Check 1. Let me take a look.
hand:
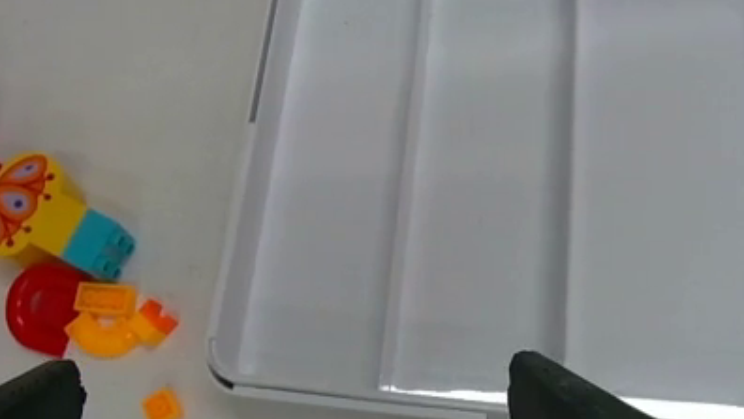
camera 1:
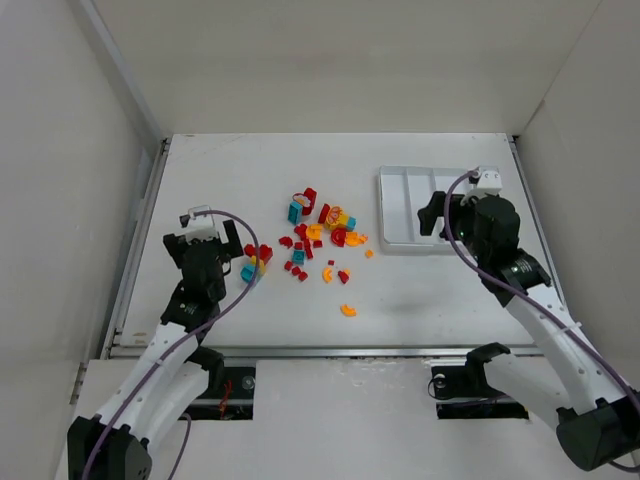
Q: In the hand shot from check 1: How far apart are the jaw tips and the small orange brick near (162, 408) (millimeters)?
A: 258 mm
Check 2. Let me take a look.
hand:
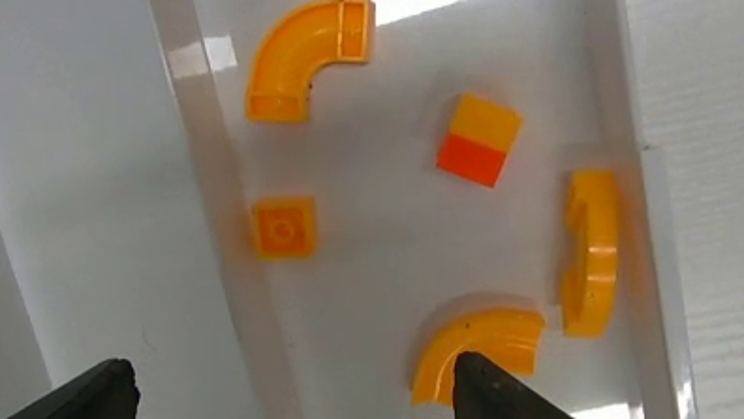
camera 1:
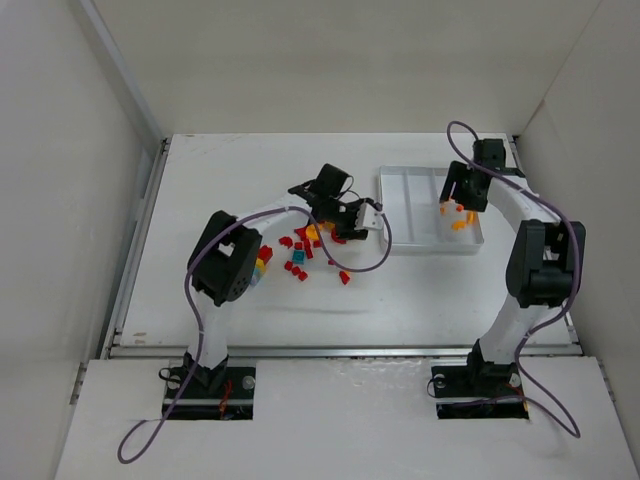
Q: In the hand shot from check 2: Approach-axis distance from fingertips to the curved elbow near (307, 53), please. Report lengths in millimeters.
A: 89 mm
